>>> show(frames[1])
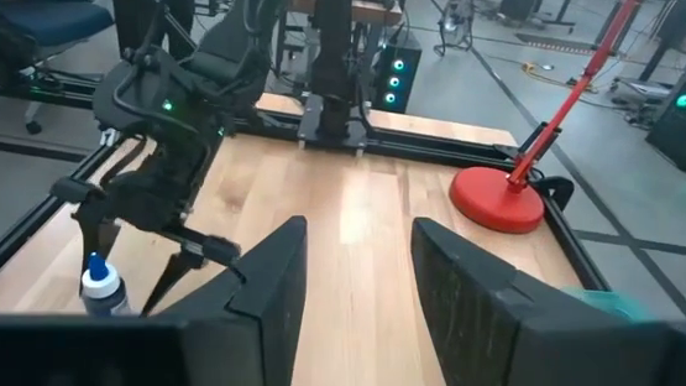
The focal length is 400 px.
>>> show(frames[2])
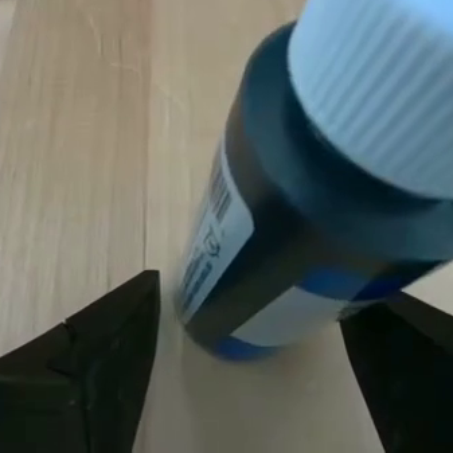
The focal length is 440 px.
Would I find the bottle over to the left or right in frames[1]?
left
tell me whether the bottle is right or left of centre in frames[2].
right
